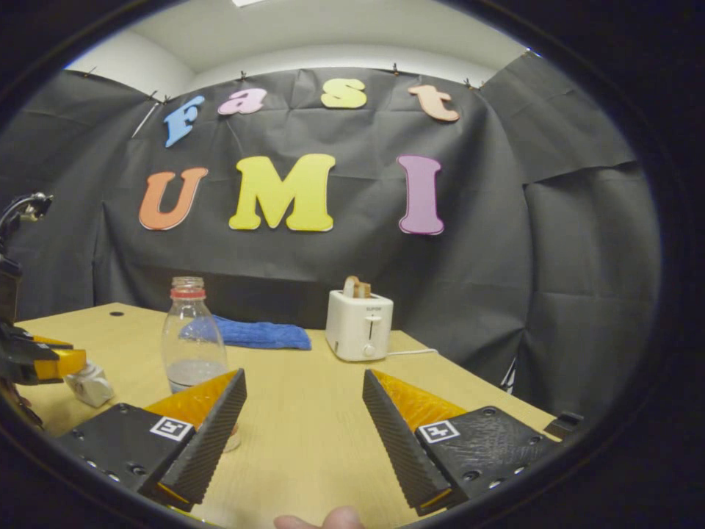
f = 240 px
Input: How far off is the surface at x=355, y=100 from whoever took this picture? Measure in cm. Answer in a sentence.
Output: The surface at x=355, y=100 appears at a camera distance of 81.5 cm.
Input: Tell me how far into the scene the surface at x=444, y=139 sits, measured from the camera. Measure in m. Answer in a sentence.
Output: In this image, the depth of the surface at x=444, y=139 is roughly 0.752 m.
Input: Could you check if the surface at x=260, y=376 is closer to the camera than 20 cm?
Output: no
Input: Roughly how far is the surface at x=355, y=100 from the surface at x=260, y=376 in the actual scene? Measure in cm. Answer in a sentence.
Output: The surface at x=355, y=100 and the surface at x=260, y=376 sit about 118.2 cm from each other.
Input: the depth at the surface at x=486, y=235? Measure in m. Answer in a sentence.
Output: In this image, the depth of the surface at x=486, y=235 is roughly 0.680 m.
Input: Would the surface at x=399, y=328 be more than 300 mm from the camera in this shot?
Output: yes
